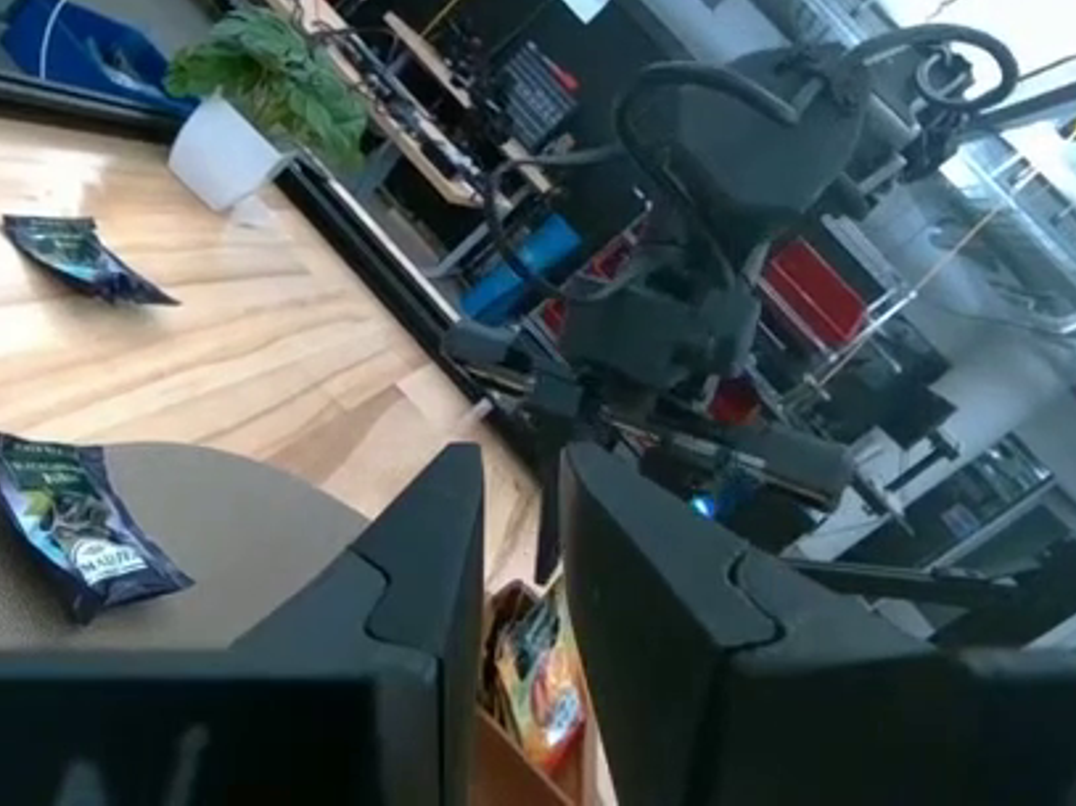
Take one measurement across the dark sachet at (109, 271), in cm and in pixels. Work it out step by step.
Actual span ~ 7.3 cm
Edges: (30, 217), (154, 302)
Apparent span = sqrt((154 - 30)**2 + (302 - 217)**2) = 150 px
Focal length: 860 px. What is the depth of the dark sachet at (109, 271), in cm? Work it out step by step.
Depth = focal length * actual span / apparent span = 860 * 7.3 / 150 = 41.9 cm
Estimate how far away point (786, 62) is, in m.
0.321
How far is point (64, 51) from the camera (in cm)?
257.2
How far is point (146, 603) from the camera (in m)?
0.307
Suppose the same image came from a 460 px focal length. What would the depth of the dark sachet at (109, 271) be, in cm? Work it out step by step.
Depth = focal length * actual span / apparent span = 460 * 7.3 / 150 = 22.4 cm
